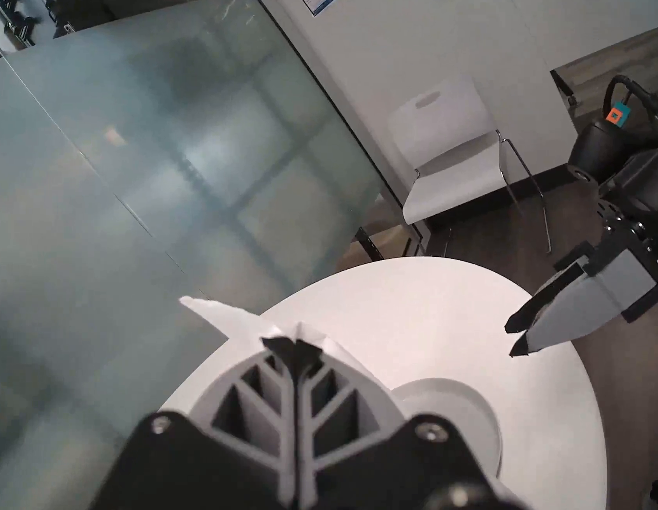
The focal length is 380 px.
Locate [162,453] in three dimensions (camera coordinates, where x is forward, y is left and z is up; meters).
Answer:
(0.067, 0.031, -0.038)

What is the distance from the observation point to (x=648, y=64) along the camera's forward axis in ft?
7.078

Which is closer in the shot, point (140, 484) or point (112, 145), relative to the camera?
point (140, 484)

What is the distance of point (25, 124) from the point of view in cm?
85.2

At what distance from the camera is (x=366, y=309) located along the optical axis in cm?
69.3

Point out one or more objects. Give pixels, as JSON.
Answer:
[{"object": "pinched napkin", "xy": [227, 316]}]

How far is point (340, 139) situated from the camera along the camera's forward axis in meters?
1.975

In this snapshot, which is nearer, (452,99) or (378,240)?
(452,99)

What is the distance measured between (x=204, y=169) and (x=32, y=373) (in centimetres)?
80.6

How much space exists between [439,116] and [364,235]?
692 millimetres

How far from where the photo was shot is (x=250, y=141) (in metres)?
1.463

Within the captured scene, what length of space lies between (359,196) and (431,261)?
4.322 ft

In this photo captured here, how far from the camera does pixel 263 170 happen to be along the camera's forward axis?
147.8 centimetres

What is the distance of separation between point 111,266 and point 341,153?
4.288 ft

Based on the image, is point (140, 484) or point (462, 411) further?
point (462, 411)

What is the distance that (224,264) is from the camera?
4.025 ft

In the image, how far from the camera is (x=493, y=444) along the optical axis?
0.355 metres

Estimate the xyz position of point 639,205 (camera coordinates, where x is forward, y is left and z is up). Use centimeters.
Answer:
(19.9, -17.6, 2.7)
